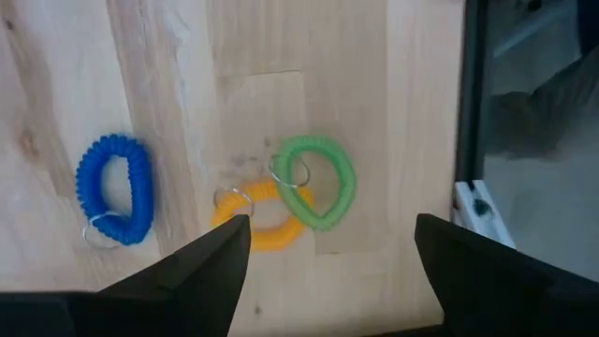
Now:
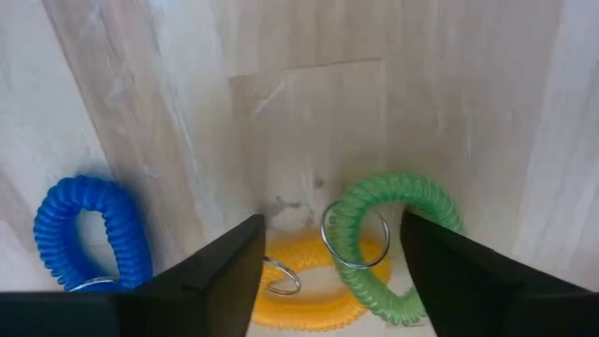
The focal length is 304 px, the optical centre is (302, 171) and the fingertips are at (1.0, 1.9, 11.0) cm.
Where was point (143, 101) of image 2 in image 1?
[162, 89]
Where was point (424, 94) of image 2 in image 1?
[326, 90]
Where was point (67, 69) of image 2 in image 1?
[118, 66]
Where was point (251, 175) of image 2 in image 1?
[225, 138]
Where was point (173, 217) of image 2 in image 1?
[172, 166]
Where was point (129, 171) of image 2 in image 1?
[146, 134]
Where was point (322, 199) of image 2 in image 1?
[269, 153]
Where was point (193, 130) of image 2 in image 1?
[191, 109]
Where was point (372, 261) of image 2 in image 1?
[299, 184]
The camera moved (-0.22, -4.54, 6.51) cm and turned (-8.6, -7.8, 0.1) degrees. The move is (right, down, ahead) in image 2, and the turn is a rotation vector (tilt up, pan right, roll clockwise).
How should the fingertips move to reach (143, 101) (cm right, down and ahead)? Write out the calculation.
In image 1: (162, 89)
Lens distortion: small
Without the rotation = (162, 89) rotated by (8.6, 7.8, -0.1) degrees = (204, 44)
Parallax in x = 204 - 143 = 61 px
Pixels from centre = 204 - 302 = -98 px
Depth = (focal length · move right - pixels from centre · move ahead) / parallax = (304 · (-0.22) - (-98) · 6.51) / 61 = (-66.88 - (-637.98)) / 61 = 571.1 / 61 = 9.4 cm
Right of the camera = (x - centre x) · depth / focal length = (143 - 302) · 9.4 / 304 = -4.9 cm
Down from the camera = (y - centre y) · depth / focal length = (101 - 171) · 9.4 / 304 = -2.2 cm
Offset = (right, down, depth) - fingertips = (-4.9, -2.2, 9.4) - (1.0, 1.9, 11.0) = (-5.9, -4.1, -1.6) cm
Between the fingers? no
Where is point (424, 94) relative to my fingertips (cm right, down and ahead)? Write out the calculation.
In image 1: (326, 90)
Lens distortion: small
Without the rotation = (326, 90) rotated by (8.6, 7.8, -0.1) degrees = (371, 36)
Parallax in y = 36 - 94 = -58 px
Pixels from centre = 36 - 171 = -135 px
Depth = (focal length · move down - pixels from centre · move ahead) / parallax = (304 · (-4.54) - (-135) · 6.51) / (-58) = (-1380.16 - (-878.85)) / (-58) = -501.31 / (-58) = 8.6 cm
Right of the camera = (x - centre x) · depth / focal length = (424 - 302) · 8.6 / 304 = 3.5 cm
Down from the camera = (y - centre y) · depth / focal length = (94 - 171) · 8.6 / 304 = -2.2 cm
Offset = (right, down, depth) - fingertips = (3.5, -2.2, 8.6) - (1.0, 1.9, 11.0) = (2.5, -4.1, -2.4) cm
Between the fingers? no
